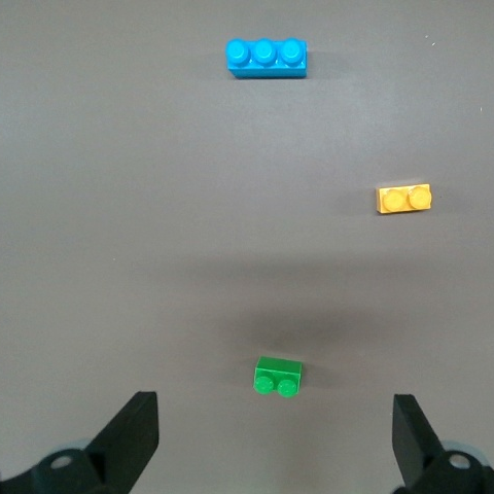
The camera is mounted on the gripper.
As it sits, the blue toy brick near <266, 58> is 0.050 meters tall.
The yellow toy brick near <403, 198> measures 0.032 meters across.
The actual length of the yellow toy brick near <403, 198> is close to 0.062 meters.
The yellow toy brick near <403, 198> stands 0.052 meters high.
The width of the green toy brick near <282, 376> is 0.042 meters.
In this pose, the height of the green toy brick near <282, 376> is 0.044 meters.
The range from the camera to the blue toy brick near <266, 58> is 0.457 meters.
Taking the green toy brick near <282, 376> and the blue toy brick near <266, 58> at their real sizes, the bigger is the blue toy brick.
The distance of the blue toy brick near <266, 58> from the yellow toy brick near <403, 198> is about 0.230 meters.
